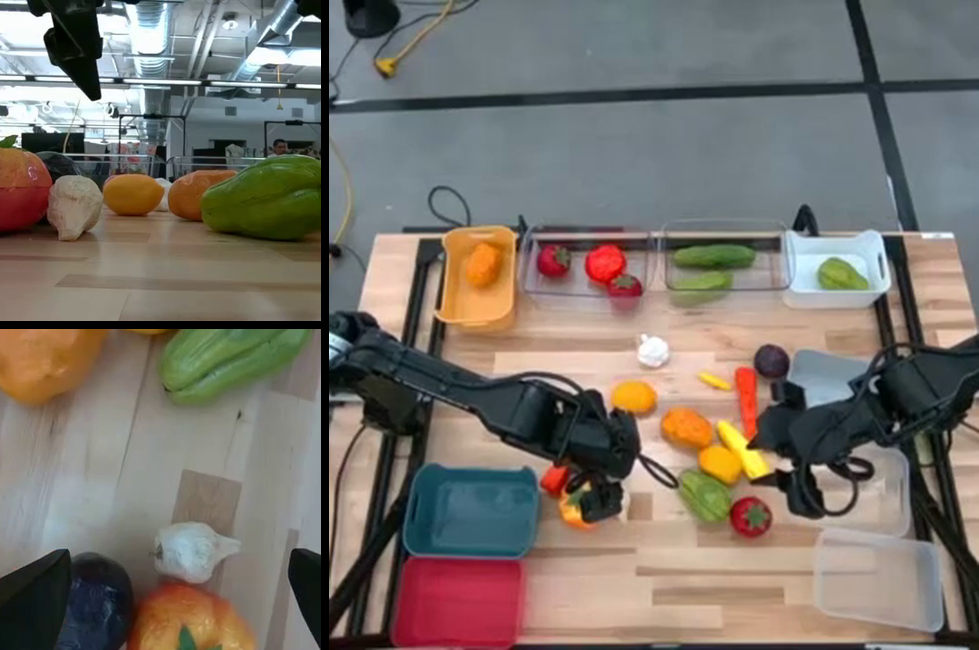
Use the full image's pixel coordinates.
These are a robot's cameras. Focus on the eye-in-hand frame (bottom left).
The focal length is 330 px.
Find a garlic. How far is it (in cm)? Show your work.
Position in the image: (193, 550)
Endpoints: (154, 540), (221, 560)
Apparent size = √((221 - 154)² + (560 - 540)²) = 70 px
Physical size ≈ 4.7 cm
Distance from the camera = focal length · physical size / apparent size = 330 · 4.7 / 70 = 22.2 cm
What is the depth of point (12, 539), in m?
0.229
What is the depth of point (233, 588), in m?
0.245
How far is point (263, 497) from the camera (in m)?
0.248
